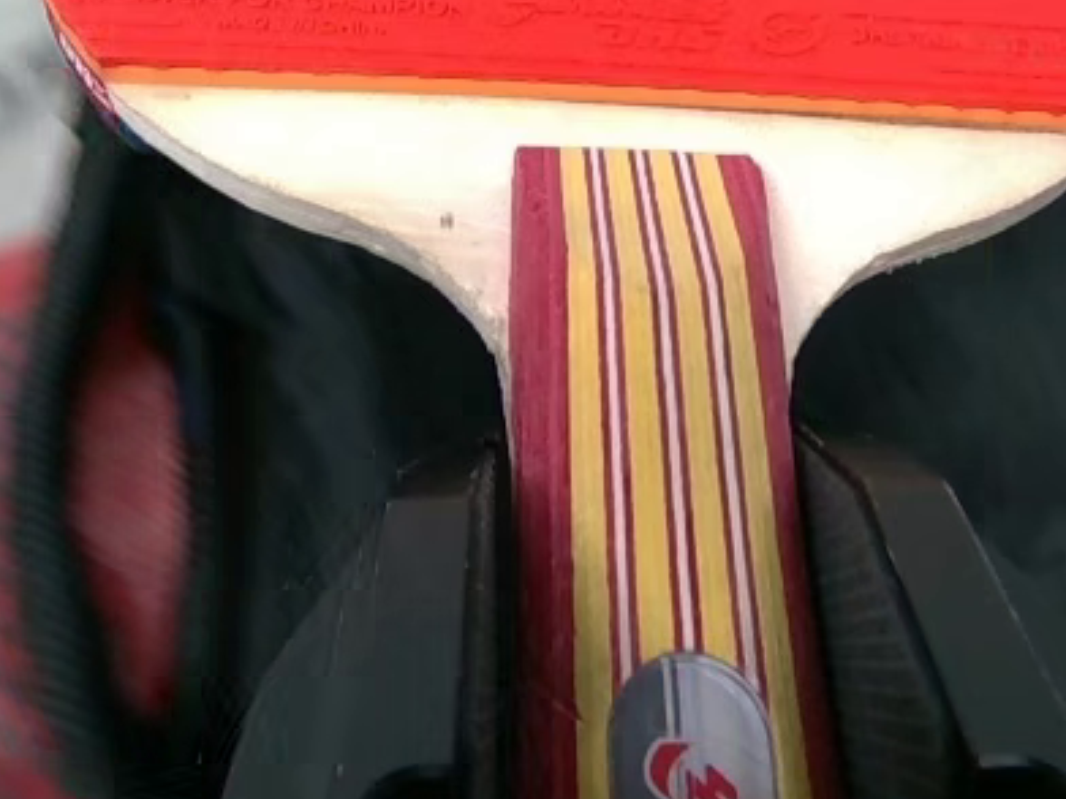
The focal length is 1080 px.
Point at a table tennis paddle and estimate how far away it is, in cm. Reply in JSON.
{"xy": [654, 31], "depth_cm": 11.7}
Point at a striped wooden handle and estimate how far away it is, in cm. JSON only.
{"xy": [678, 781], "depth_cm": 7.2}
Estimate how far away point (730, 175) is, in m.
0.107
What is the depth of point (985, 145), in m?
0.117
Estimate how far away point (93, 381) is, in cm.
12.8
